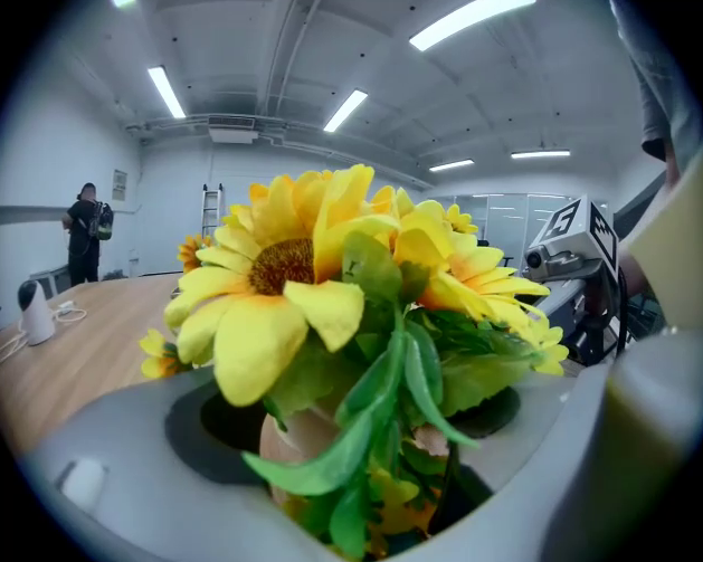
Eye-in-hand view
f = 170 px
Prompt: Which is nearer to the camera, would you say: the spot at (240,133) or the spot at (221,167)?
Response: The spot at (240,133) sits closer.

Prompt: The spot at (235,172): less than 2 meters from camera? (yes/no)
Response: no

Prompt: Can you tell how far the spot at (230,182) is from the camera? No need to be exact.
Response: I'd say 2.9 meters.

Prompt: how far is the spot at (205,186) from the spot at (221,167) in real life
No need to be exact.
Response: That's roughly 0.6 meters.

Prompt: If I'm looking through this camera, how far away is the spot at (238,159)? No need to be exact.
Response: It's roughly 2.8 meters from the lens.

